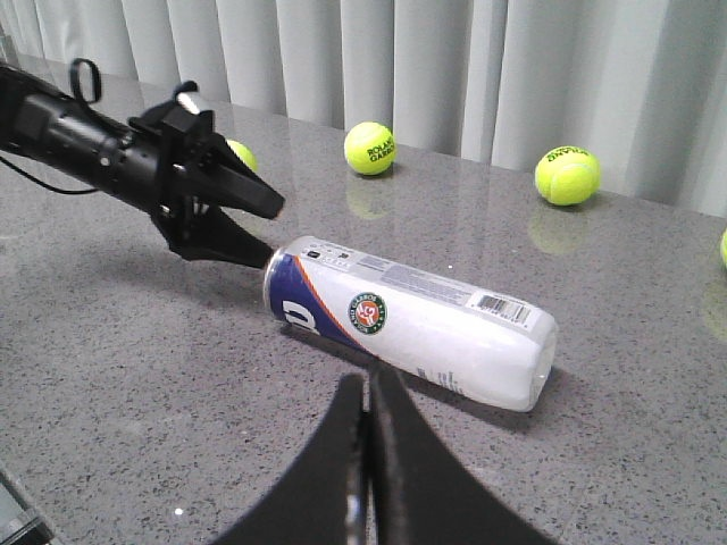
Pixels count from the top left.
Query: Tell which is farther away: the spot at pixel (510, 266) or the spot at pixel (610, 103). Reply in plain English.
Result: The more distant is the spot at pixel (610, 103).
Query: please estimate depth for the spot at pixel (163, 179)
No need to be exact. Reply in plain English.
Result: It's 41 cm away.
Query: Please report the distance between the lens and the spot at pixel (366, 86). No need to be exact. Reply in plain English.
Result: Depth: 85 cm.
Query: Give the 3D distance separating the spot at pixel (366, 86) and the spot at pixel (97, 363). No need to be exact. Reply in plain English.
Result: Just about 58 cm.
